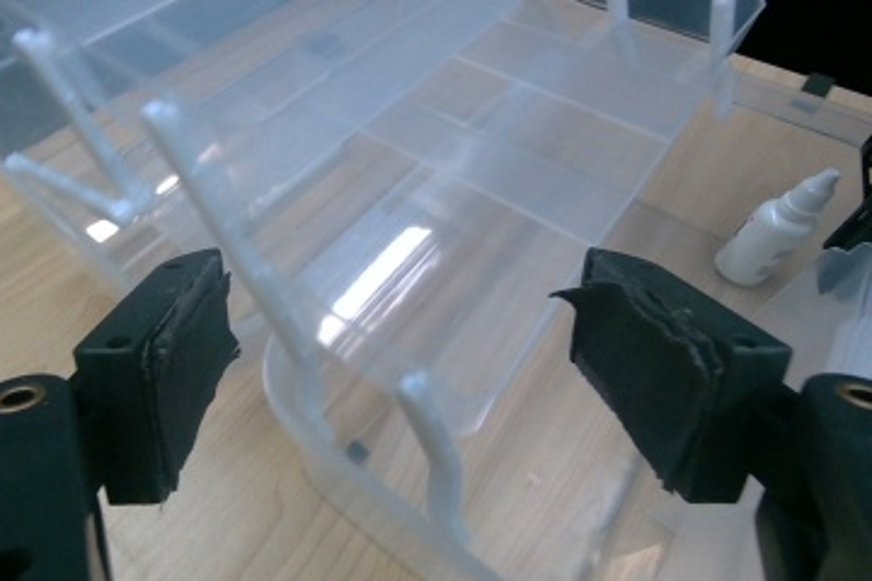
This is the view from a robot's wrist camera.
- Not the length, the width: how wide is the small white dropper bottle at (778, 231)?
- about 0.031 m
- How long is the small white dropper bottle at (778, 231) from one end to the other?
- about 0.086 m
